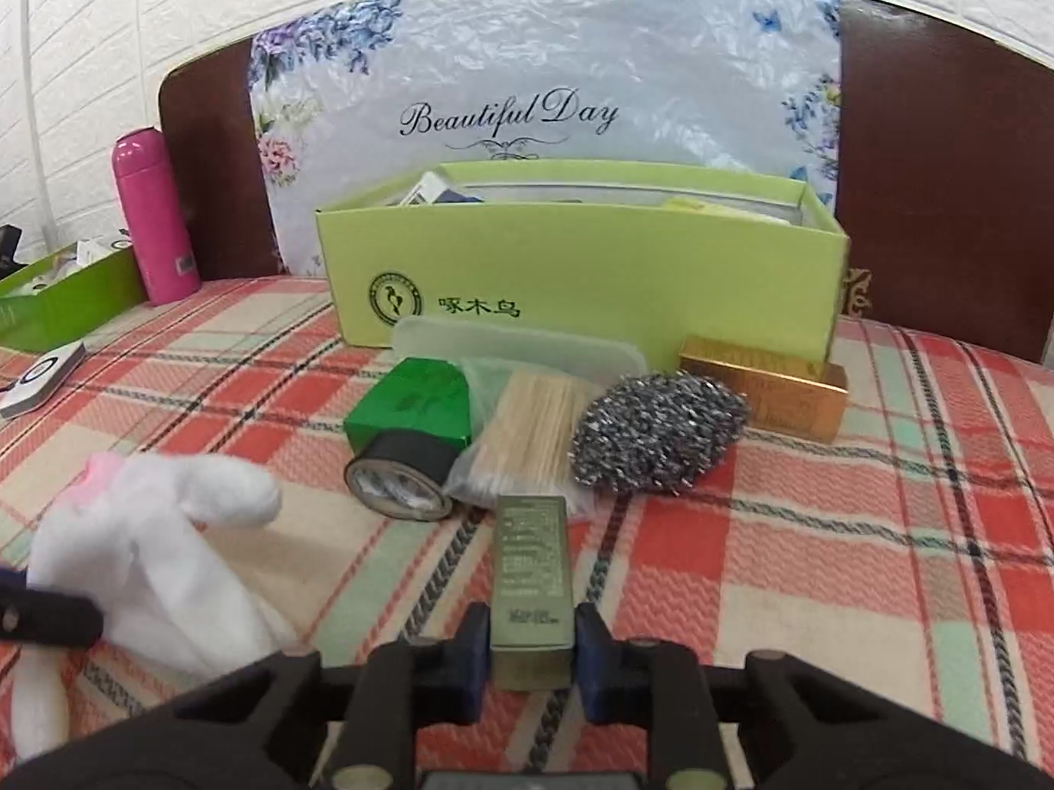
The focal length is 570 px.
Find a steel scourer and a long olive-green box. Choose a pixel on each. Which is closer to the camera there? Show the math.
Steel scourer: pixel (661, 431), depth ≈ 20.3 cm
Long olive-green box: pixel (531, 581), depth ≈ 14.0 cm
Comparison: 14.0 < 20.3
Closer: long olive-green box
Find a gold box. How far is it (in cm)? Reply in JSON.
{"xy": [769, 397], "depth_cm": 24.1}
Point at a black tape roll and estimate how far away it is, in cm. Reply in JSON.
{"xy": [401, 481], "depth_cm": 20.6}
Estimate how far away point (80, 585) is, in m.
0.131
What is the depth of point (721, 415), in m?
0.209
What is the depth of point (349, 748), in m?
0.063
